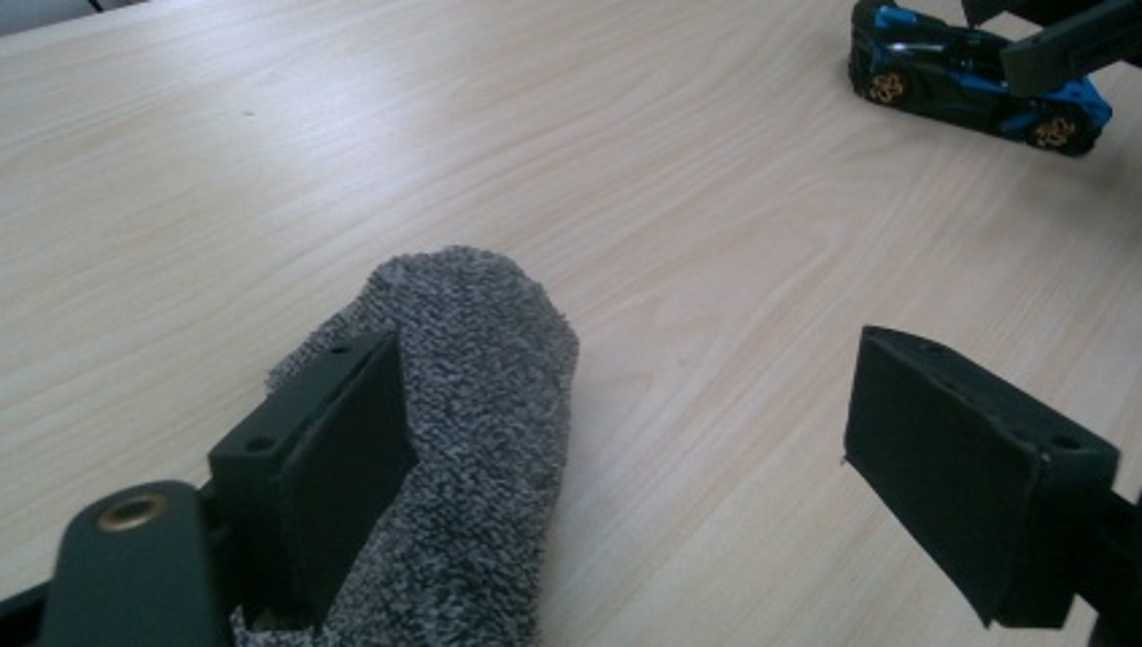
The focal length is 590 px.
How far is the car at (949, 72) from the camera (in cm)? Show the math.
Real span ≈ 13.7 cm
Edges: (851, 41), (1105, 123)
Span in the image = √((1105 - 851)² + (123 - 41)²) = 267 px
Depth = focal length · real span / span in the image = 590 · 13.7 / 267 = 30.3 cm
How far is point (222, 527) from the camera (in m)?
0.065
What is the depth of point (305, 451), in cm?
6.7
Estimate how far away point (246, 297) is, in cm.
22.1
